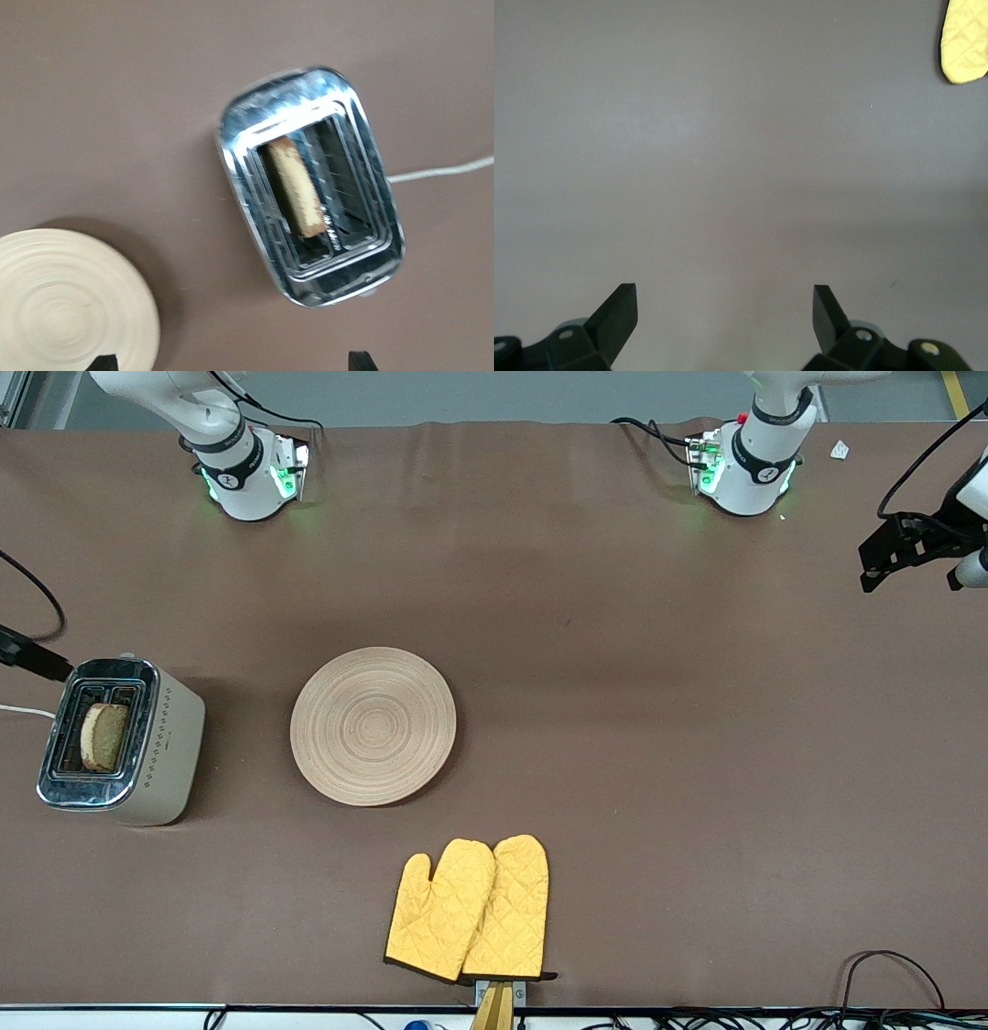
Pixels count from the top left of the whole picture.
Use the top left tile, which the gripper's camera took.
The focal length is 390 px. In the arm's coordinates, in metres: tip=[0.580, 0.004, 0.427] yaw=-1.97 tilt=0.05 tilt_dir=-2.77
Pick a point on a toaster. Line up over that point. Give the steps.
Toaster: pixel (378, 226)
Where the gripper would land: (241, 215)
Gap right in the image ≈ 0.155 m
Gap up in the image ≈ 0.007 m, after correcting for the viewing angle (in raw pixels, the point is below the landing spot)
Image right, in the arm's axes = (cos(yaw), sin(yaw)) = (cos(-1.97), sin(-1.97)) = (-0.389, -0.921)
Image up, in the arm's axes = (-sin(yaw), cos(yaw)) = (0.921, -0.389)
Move = gap right * image right + gap up * image up = 0.155 * (-0.389, -0.921) + 0.007 * (0.921, -0.389) = (-0.054, -0.145) m
Goal = tip + move = (0.580, 0.004) + (-0.054, -0.145) = (0.526, -0.141) m
Length of the move = sqrt((-0.054)^2 + (-0.145)^2) = 0.155 m
Already lined up (within 0.02 m)? 0.155 >= 0.02, so no
